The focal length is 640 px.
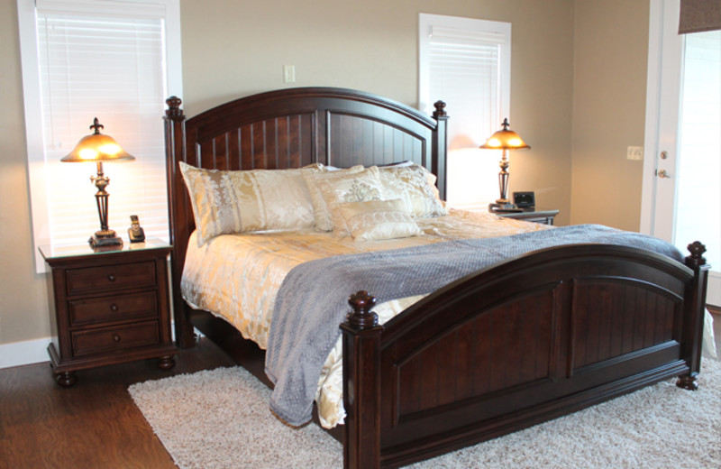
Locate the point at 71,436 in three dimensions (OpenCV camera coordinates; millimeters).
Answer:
(-1170, 816, 2586)

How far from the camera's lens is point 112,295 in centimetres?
317

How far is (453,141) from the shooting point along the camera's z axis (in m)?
4.64

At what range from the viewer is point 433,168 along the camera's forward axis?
442 centimetres

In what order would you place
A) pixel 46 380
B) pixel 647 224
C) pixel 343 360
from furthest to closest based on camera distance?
1. pixel 647 224
2. pixel 46 380
3. pixel 343 360

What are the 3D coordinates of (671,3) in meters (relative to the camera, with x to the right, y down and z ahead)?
(2.13, -1.58, 4.36)

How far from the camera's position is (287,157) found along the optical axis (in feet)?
12.7

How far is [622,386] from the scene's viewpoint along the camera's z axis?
2.70 meters

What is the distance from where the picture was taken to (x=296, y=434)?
8.38ft

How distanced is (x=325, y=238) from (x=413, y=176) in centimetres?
93

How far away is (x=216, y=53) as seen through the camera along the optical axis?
12.3 feet

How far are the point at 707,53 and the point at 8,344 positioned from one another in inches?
181

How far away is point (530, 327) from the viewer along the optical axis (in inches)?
93.5

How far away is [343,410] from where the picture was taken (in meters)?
2.07

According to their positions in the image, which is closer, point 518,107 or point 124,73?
point 124,73

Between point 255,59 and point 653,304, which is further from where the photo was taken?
point 255,59

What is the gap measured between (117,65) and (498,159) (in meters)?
2.76

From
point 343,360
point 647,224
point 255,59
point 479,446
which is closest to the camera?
point 343,360

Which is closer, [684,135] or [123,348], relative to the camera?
[123,348]

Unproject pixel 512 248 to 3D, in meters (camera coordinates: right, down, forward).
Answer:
(0.63, 0.06, 2.66)

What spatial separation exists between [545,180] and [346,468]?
361cm

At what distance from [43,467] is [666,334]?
2.60 m

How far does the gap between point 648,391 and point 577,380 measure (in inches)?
23.5
